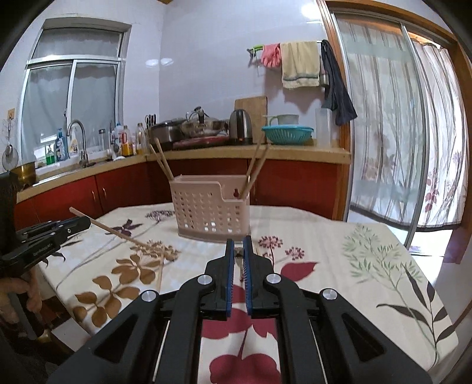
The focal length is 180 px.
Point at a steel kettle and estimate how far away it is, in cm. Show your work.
Position in the image: (239, 119)
Edges: (229, 126), (252, 126)
Apparent span = 252 − 229 = 23 px
Real span ≈ 13.7 cm
Depth = focal length × real span / apparent span = 180 × 13.7 / 23 = 107.2 cm
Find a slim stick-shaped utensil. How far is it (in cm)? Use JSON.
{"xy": [164, 160], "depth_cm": 38.0}
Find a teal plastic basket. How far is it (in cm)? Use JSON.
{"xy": [282, 135], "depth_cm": 91.6}
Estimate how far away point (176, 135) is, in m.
1.190
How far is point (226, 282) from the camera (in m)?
0.081
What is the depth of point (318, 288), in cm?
25.2
